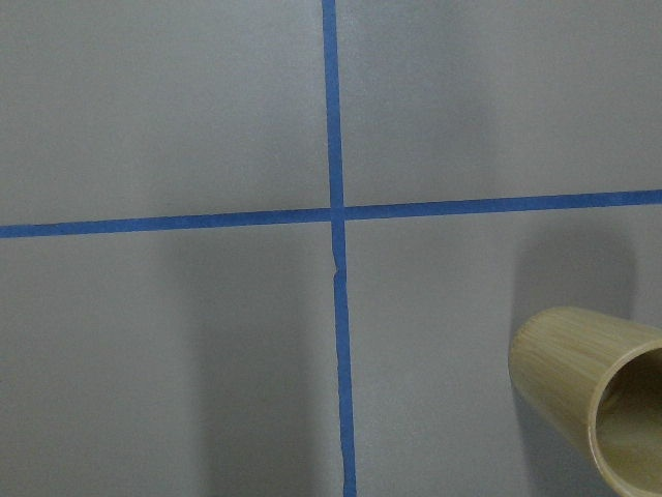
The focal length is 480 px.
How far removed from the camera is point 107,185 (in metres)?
0.371

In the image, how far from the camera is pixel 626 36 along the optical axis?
0.341 m

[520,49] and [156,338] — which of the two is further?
[156,338]

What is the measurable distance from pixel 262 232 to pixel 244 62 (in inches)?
5.07

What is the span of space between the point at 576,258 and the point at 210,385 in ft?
0.949

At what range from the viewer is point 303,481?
0.365 m

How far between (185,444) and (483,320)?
0.810 ft

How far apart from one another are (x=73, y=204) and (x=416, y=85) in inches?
10.95

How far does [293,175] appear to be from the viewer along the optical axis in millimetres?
360

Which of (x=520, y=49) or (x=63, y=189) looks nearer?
(x=520, y=49)

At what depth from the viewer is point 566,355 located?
0.266 meters

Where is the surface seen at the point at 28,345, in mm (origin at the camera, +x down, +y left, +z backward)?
(78, 242, -380)

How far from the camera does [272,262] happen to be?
1.192 ft

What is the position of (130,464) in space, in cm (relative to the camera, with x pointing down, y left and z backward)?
(17.1, 15.8, -37.5)

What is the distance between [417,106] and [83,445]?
0.369m

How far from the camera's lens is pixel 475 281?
35.2cm

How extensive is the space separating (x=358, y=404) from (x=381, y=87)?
0.778 ft

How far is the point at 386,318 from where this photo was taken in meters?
0.357

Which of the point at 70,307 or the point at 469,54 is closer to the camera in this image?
the point at 469,54

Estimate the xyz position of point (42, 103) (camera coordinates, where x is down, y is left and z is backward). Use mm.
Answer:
(-113, 227, -373)

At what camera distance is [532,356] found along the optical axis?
30.1 cm
